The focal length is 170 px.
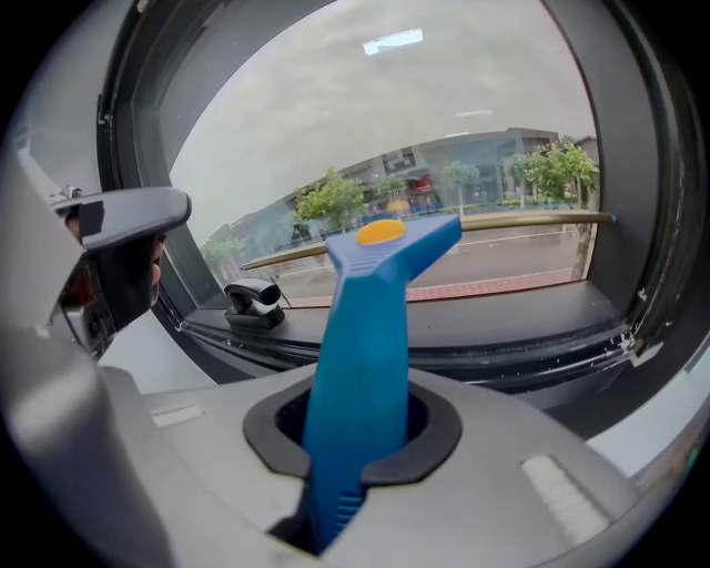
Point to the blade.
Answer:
(433, 245)

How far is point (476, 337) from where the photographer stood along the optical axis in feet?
0.338

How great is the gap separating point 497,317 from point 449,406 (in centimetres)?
9.3

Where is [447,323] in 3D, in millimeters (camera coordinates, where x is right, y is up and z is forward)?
(71, -34, 121)

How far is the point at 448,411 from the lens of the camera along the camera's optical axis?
49mm

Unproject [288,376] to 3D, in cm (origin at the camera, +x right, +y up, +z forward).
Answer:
(-3.5, -5.0, 7.6)

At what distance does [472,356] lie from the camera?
0.097 meters

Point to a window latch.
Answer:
(256, 302)

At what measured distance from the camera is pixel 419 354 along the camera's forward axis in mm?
114

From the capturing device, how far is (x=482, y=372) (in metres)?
0.092

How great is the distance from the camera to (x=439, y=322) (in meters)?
0.124

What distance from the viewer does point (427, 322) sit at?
0.128m

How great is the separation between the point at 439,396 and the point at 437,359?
0.178ft

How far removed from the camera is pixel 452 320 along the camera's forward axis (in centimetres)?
12.1
